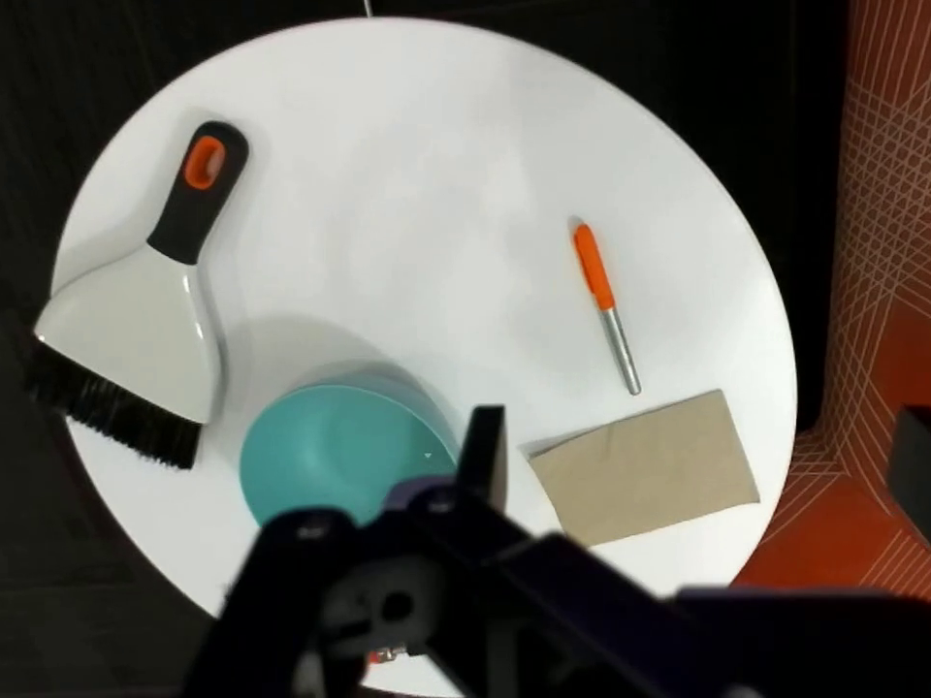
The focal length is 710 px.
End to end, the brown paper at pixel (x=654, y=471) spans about 165 millimeters.
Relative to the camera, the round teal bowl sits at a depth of 587 millimeters.
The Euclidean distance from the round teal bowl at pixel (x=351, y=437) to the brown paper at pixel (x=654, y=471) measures 253 millimeters.
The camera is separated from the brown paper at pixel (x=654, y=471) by 597 millimeters.
